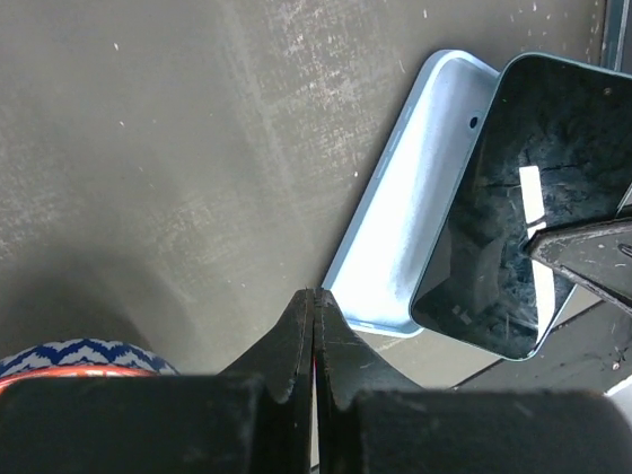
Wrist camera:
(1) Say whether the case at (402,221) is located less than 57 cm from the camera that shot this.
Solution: Yep
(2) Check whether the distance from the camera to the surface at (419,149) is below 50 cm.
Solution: Yep
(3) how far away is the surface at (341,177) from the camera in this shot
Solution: It's roughly 21.9 cm from the lens.
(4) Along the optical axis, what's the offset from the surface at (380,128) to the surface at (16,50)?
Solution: Looks like -6.5 cm.
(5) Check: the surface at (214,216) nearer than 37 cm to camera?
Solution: Yep
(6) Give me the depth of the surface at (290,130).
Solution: The surface at (290,130) sits about 20.0 cm away.
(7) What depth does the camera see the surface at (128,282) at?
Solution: Maybe 20.0 cm.
